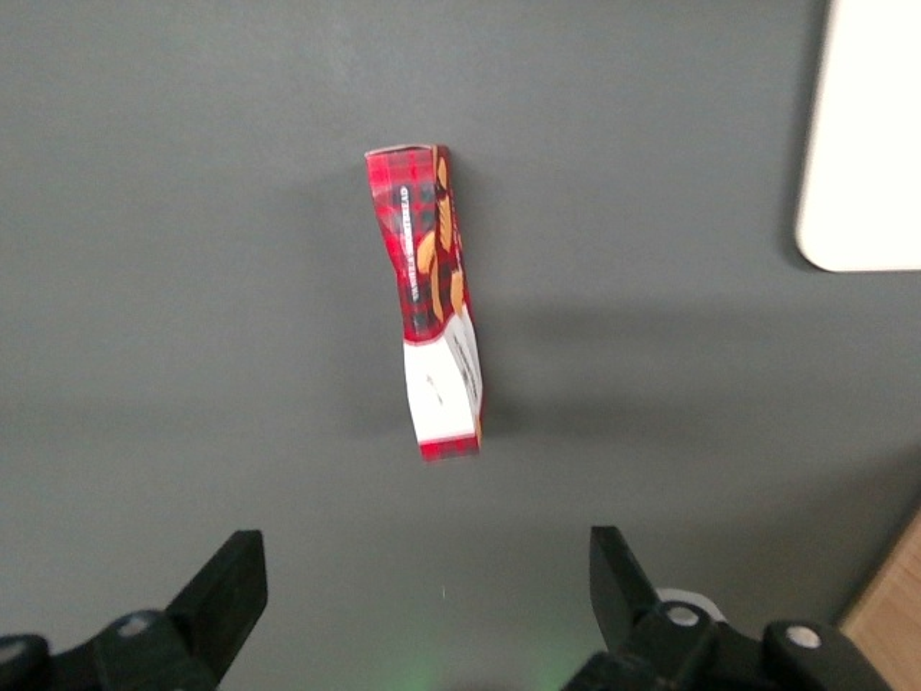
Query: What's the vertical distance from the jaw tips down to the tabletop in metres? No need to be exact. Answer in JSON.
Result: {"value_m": 0.32}
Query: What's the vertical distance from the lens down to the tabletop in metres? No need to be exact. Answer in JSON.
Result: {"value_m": 0.46}
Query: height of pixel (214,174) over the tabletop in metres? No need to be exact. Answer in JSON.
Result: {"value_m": 0.00}
